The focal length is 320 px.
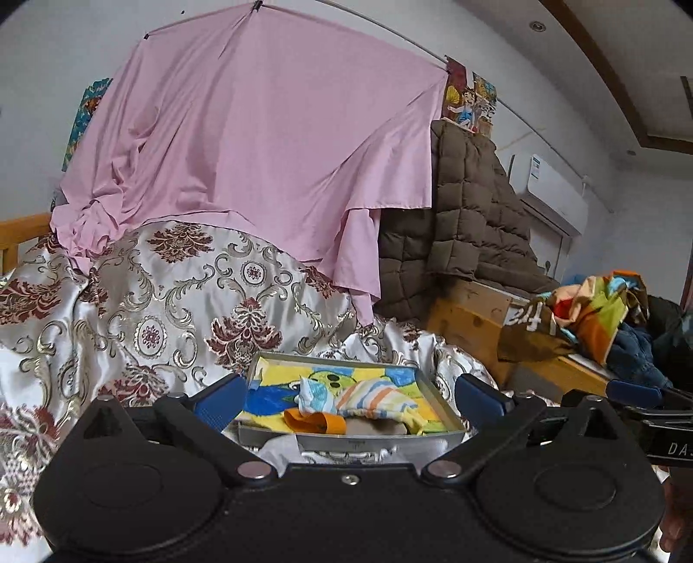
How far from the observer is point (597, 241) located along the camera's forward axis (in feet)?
7.265

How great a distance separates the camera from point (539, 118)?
1.597m

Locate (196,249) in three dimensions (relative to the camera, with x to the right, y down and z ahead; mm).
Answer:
(-361, -114, 696)

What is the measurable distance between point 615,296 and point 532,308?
200mm

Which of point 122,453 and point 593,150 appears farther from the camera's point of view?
point 593,150

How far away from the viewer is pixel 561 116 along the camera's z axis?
1677 mm

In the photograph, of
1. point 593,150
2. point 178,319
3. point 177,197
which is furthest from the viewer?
point 593,150

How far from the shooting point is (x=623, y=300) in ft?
1.621

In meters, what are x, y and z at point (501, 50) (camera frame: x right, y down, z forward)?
(0.907, -1.485, 1.357)

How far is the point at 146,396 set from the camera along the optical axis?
38.3cm

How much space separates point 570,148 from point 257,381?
2.506 m

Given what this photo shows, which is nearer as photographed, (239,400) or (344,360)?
(239,400)

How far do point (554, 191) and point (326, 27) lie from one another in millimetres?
1497

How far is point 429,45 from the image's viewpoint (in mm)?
1194

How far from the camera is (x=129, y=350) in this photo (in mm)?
468

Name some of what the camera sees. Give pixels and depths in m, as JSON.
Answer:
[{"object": "pastel striped sock", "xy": [377, 401], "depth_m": 0.488}, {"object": "grey tray", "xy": [355, 442], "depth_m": 0.434}, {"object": "brown quilted coat", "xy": [468, 225], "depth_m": 0.812}, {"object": "silver brocade bedspread", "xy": [173, 312], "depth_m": 0.565}, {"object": "blue-and-white striped sock", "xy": [316, 396], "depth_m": 0.491}, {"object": "pink sheet", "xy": [260, 173], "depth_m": 1.035}]

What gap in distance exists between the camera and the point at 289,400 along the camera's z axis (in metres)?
0.551

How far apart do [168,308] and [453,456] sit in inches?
24.69
